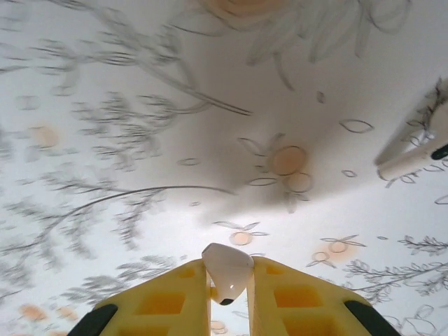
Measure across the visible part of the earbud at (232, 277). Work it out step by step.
Physical size ≈ 1.6 cm
Opposite edges: (223, 245), (238, 296)
Apparent size = sqrt((238 - 223)^2 + (296 - 245)^2) = 53 px
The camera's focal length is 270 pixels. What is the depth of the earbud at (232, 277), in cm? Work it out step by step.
Distance from the camera = focal length * physical size / apparent size = 270 * 1.6 / 53 = 8.2 cm
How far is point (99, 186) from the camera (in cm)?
11.4
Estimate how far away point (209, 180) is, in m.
0.105
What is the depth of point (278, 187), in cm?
10.1
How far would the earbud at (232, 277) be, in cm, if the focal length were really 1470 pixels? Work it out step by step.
Distance from the camera = focal length * physical size / apparent size = 1470 * 1.6 / 53 = 44.4 cm
